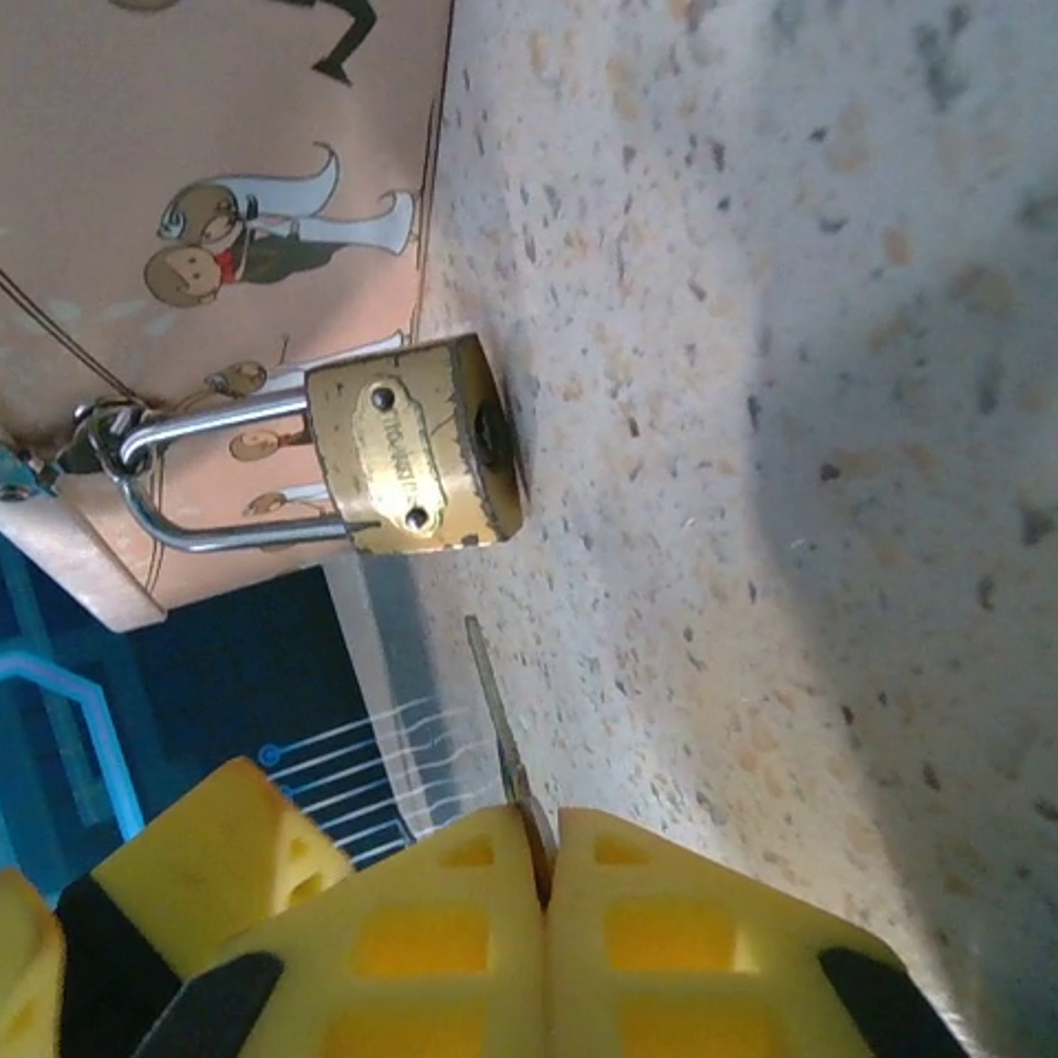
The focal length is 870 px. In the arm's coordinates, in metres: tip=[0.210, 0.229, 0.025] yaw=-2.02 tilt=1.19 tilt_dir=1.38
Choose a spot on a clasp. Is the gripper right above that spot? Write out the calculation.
Clasp: pixel (58, 459)
Spot straight below the gripper: (704, 796)
Offset right in the image ≈ -0.103 m
Offset up in the image ≈ 0.000 m
Image right, in the arm's axes = (cos(yaw), sin(yaw)) = (cos(-2.02), sin(-2.02)) = (-0.434, -0.901)
Image up, in the arm's axes = (-sin(yaw), cos(yaw)) = (0.901, -0.434)
Move = offset right × image right + offset up × image up = -0.103 × (-0.434, -0.901) + 0.000 × (0.901, -0.434) = (0.045, 0.093) m
New position = tip + move = (0.210, 0.229) + (0.045, 0.093) = (0.255, 0.322) m
Distance to move = √(0.045² + 0.093²) = 0.103 m
Lined up (within 0.02 m)? 0.103 ≥ 0.02, so no
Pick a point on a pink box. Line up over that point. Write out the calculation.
Pink box: pixel (91, 199)
Spot straight below the gripper: (704, 796)
Offset right in the image ≈ -0.078 m
Offset up in the image ≈ 0.050 m
Image right, in the arm's axes = (cos(yaw), sin(yaw)) = (cos(-2.02), sin(-2.02)) = (-0.434, -0.901)
Image up, in the arm's axes = (-sin(yaw), cos(yaw)) = (0.901, -0.434)
Move = offset right × image right + offset up × image up = -0.078 × (-0.434, -0.901) + 0.050 × (0.901, -0.434) = (0.079, 0.049) m
New position = tip + move = (0.210, 0.229) + (0.079, 0.049) = (0.289, 0.278) m
Distance to move = √(0.079² + 0.049²) = 0.093 m
Lined up already (within 0.02 m)? 0.093 ≥ 0.02, so no
